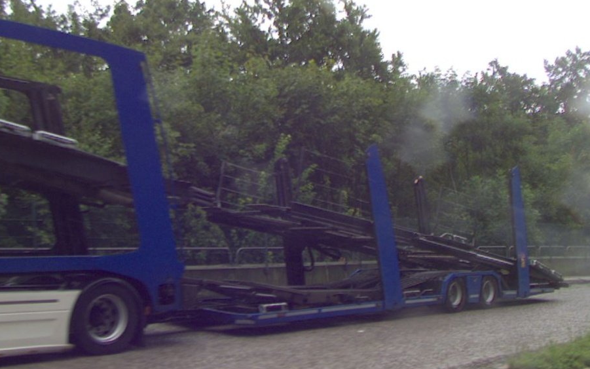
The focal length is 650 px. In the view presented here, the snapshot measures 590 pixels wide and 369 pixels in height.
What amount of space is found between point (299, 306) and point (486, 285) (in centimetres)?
582

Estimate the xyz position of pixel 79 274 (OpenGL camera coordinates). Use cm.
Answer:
(-310, -124, -899)

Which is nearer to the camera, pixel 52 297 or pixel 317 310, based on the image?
pixel 52 297

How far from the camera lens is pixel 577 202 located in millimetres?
36117

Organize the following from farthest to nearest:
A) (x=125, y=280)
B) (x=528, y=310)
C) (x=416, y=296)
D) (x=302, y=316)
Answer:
(x=528, y=310), (x=416, y=296), (x=302, y=316), (x=125, y=280)

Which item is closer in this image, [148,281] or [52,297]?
[52,297]

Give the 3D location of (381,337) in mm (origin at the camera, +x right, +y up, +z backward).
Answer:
(1288, -2225, -9915)

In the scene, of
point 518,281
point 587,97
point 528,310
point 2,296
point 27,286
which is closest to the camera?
point 2,296

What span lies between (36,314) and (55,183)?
3124 millimetres

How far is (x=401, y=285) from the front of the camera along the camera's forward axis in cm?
1247

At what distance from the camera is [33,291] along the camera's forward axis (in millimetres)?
7322

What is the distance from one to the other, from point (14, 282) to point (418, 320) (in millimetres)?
7187

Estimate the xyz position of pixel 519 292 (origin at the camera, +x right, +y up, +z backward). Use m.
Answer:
(5.13, -2.43, -15.59)

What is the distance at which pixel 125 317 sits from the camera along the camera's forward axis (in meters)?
8.31

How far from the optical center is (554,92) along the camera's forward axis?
4865 centimetres

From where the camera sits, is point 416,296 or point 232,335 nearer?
point 232,335

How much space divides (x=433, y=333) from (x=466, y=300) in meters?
3.80

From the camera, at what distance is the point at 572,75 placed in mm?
50464

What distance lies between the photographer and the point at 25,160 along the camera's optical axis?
7.45 meters

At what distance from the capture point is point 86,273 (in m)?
8.03

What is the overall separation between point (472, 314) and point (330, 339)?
471 cm

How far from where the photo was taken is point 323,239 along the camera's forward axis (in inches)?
567

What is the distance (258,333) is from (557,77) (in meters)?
46.2
